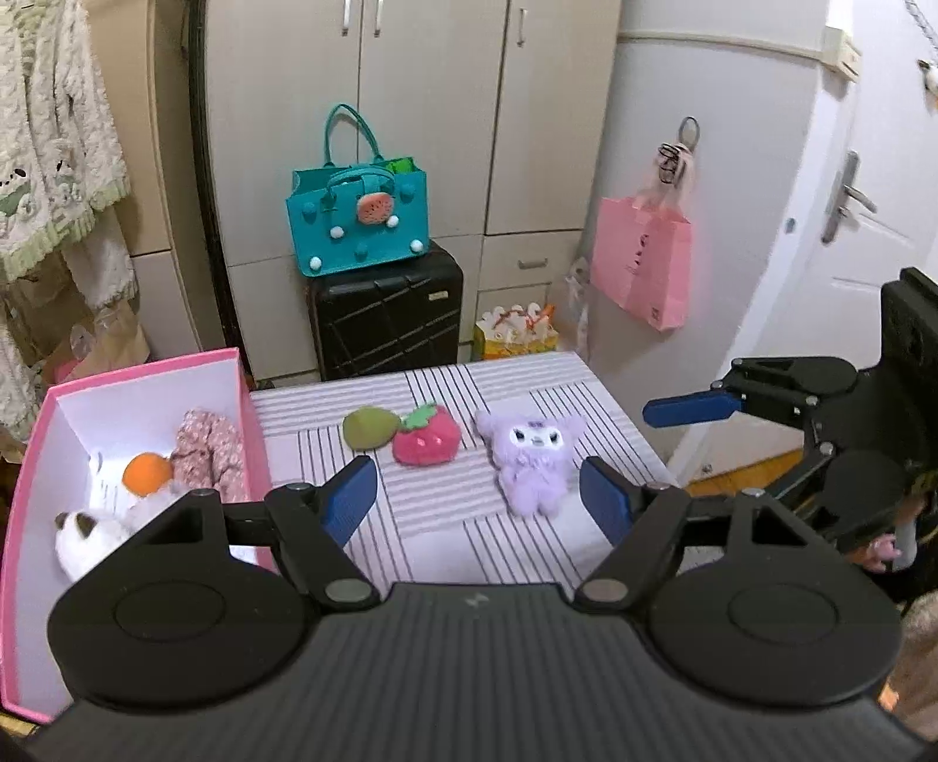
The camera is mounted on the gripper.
**Question:** what depth is the pink box at [102, 427] at
[A] 9.2 cm
[B] 16.2 cm
[C] 28.6 cm
**Answer:** [C]

**Question:** Jaw opening for the red strawberry plush at [428, 438]?
[A] 2.6 cm
[B] 5.6 cm
[C] 12.1 cm
**Answer:** [B]

**Question:** What distance is there between the red strawberry plush at [428, 438] and the striped cloth at [441, 522]?
[A] 7.2 cm
[B] 11.1 cm
[C] 26.5 cm
[D] 17.2 cm
**Answer:** [A]

**Question:** How far off is the purple plush at [532, 448] from the pink box at [102, 427]?
[A] 39.2 cm
[B] 164.7 cm
[C] 337.5 cm
[D] 80.4 cm
**Answer:** [A]

